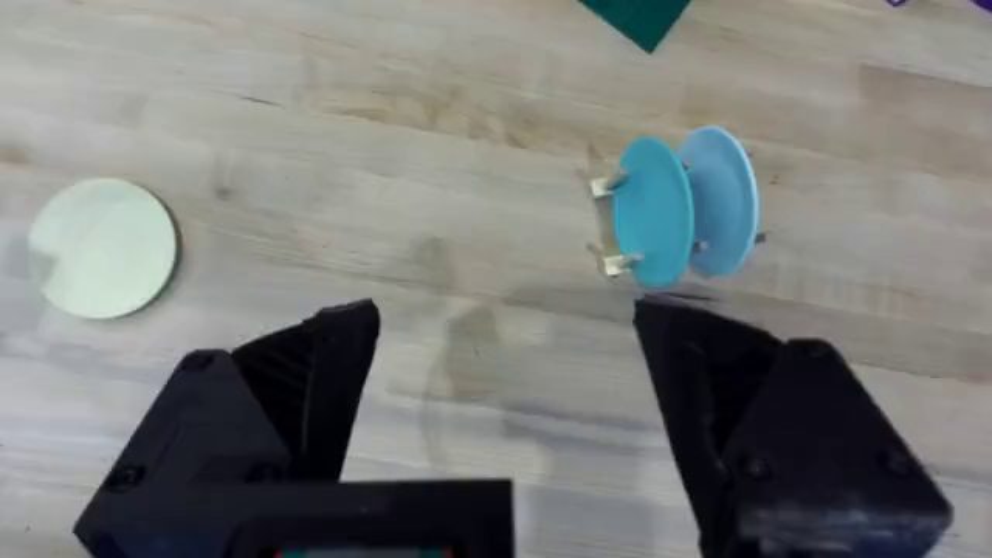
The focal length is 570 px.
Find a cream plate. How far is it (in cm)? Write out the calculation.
Location: (103, 247)
Edges: (87, 180), (124, 315)
Apparent span = sqrt((124 - 87)^2 + (315 - 180)^2) = 140 px
True span: about 11.7 cm
Distance from the camera = focal length * true span / apparent span = 570 * 11.7 / 140 = 47.6 cm
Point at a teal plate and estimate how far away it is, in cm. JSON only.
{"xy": [654, 213], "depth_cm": 42.7}
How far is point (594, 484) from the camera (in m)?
0.478
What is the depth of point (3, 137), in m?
0.471
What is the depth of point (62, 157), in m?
0.472
